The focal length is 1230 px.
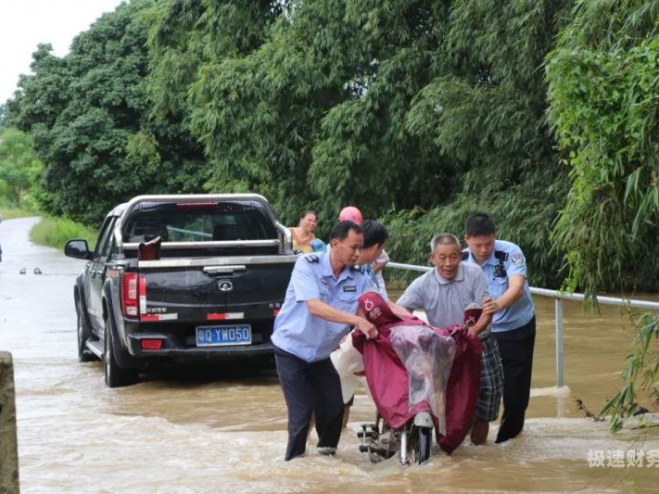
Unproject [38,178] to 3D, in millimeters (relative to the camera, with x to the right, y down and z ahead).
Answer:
(-11241, -2649, 47617)

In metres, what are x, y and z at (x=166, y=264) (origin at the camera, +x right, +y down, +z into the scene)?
(-1.45, 0.16, 10.93)

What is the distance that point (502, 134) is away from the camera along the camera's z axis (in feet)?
64.9

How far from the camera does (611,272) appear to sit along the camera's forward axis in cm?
739

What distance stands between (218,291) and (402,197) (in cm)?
1363

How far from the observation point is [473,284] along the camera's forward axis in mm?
7717

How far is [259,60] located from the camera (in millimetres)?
24851

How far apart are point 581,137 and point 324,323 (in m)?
1.88

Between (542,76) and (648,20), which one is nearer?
(648,20)

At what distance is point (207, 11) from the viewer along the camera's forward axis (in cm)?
2761

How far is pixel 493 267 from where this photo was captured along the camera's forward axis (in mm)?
8093

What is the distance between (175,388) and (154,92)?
67.7ft

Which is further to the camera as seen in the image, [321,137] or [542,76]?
[321,137]

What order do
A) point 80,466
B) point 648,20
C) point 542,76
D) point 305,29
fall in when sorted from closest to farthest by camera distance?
point 80,466, point 648,20, point 542,76, point 305,29

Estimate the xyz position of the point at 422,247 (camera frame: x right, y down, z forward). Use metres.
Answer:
(1.57, 0.00, 20.93)

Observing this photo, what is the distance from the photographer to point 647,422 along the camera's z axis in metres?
8.01

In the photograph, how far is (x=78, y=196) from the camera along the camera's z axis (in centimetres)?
4138

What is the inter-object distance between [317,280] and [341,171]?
50.5 ft

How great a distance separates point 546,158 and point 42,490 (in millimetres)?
14158

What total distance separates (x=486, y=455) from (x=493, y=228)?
147cm

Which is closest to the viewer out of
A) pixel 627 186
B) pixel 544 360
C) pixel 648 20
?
pixel 627 186

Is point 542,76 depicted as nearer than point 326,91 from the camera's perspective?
Yes

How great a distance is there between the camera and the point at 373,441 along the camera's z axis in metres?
7.80
